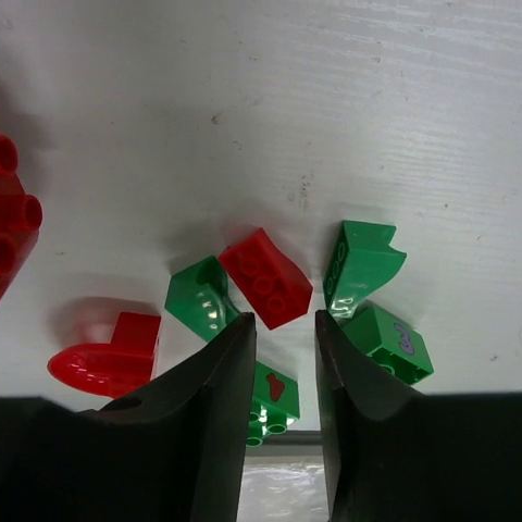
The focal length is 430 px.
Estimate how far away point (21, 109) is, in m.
0.113
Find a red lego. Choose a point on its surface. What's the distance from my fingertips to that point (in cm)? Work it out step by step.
Where the fingertips would meet: at (285, 319), depth ≈ 14.9 cm
Red lego: at (270, 280), depth ≈ 14.4 cm
Forward = object depth - fingertip depth = 14.4 - 14.9 = -0.5 cm
Right of the fingertips ≈ -0.5 cm
Down from the fingertips ≈ -1.4 cm
Total distance = √(forward² + right² + down²) = √((-0.5)² + (-0.5)² + (-1.4)²) = 1.6 cm
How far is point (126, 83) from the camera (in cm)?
11.1
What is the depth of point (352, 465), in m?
0.053
